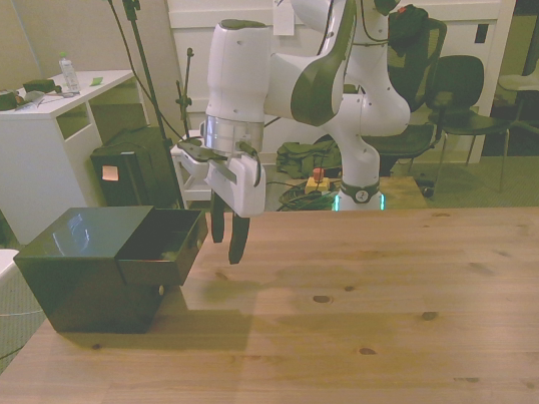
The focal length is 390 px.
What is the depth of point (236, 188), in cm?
55.0
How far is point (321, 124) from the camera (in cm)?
61.5
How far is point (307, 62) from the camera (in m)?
0.576
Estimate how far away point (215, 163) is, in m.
0.632
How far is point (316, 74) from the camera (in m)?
0.560
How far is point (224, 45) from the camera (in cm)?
51.0
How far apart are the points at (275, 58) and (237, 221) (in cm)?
25.3
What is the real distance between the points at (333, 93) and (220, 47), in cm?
16.8
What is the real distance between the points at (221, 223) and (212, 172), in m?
0.092
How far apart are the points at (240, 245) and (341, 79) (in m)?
0.295
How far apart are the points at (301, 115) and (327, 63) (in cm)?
8.2
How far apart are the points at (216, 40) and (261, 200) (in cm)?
21.9
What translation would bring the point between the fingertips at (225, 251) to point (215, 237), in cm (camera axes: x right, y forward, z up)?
-2.3, 2.5, 2.4
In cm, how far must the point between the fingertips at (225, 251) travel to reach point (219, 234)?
4.2
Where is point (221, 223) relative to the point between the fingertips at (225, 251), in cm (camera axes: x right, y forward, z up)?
-1.1, 1.9, 4.9
